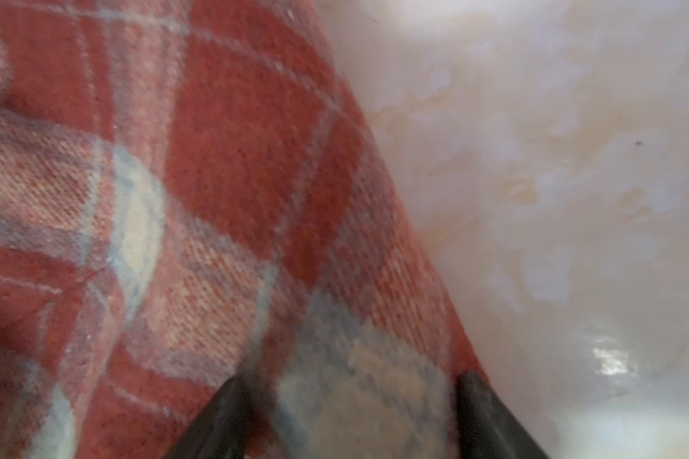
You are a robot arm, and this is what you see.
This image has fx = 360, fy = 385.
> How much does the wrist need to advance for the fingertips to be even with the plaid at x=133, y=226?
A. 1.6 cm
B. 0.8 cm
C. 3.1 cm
C.
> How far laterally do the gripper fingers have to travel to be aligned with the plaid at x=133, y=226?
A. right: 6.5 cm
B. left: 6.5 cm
B.
